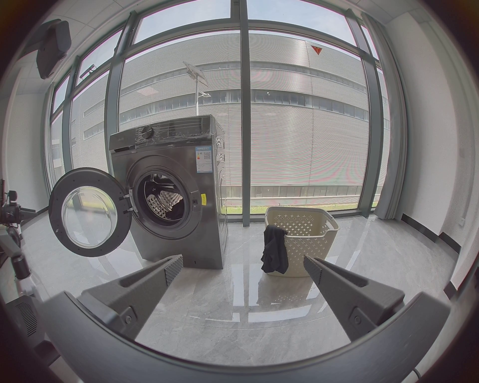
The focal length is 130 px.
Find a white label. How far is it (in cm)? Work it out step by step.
Pixel: (203, 152)
Endpoints: (203, 146), (204, 172)
Size in pixels = √((204 - 203)² + (172 - 146)²) = 26 px
Physical size ≈ 10.8 cm
Depth = focal length · physical size / size in pixels = 130 · 10.8 / 26 = 54.0 cm
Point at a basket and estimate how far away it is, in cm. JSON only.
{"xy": [311, 229], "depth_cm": 76.9}
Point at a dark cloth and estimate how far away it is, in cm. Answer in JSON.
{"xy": [275, 255], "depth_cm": 52.1}
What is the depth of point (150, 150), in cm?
49.7
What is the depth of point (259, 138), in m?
1.07
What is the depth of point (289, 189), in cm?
125.3
